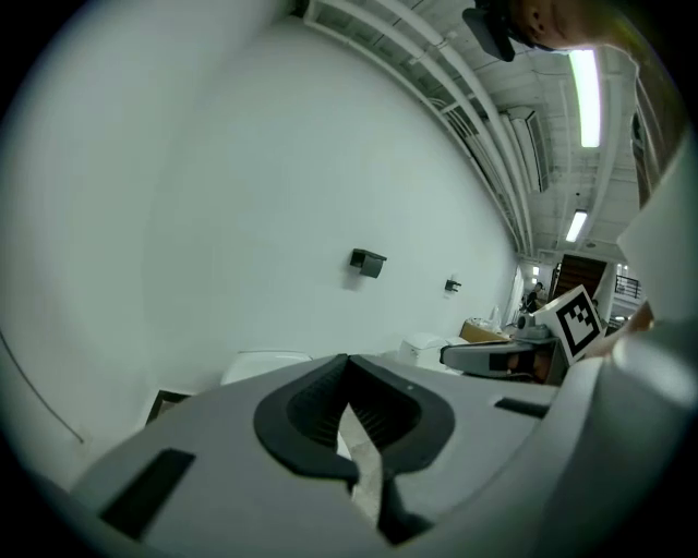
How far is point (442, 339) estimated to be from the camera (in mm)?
1093

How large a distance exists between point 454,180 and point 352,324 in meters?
1.617

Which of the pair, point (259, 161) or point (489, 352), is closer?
point (489, 352)

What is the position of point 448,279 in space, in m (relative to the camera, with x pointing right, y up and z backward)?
(1.029, -0.028, -1.509)

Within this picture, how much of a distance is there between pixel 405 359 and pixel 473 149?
7.391 feet

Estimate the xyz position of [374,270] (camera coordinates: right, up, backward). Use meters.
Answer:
(0.156, 0.034, -0.915)

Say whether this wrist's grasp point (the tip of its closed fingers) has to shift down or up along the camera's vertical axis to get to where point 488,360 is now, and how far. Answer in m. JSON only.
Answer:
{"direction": "down", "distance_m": 0.029}

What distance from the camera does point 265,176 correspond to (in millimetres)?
650

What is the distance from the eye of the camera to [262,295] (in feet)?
2.481

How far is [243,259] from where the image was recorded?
687 mm

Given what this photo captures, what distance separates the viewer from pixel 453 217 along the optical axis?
1.366m

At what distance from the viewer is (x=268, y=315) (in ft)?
2.585

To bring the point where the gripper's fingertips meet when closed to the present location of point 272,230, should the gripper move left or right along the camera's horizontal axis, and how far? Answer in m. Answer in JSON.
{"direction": "left", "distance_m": 0.359}

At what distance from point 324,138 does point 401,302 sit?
3.917 feet

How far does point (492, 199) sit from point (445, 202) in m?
1.485

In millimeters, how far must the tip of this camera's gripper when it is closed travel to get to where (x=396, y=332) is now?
1290

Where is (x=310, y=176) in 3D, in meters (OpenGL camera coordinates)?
(-0.184, 0.508, -0.743)

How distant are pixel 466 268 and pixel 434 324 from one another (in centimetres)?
76.9

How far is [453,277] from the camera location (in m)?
1.531

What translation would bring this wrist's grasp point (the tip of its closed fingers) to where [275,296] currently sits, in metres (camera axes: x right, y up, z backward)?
(-0.368, -0.049, -0.678)

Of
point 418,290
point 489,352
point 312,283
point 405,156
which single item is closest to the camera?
point 489,352

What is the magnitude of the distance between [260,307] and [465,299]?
2.190 metres

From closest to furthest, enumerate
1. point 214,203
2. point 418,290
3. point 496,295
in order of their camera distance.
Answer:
1. point 214,203
2. point 418,290
3. point 496,295

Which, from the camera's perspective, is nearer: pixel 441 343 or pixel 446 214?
pixel 441 343

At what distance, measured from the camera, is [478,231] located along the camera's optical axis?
5.552ft

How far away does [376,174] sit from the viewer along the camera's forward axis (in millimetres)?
911

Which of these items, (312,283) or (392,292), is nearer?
(312,283)
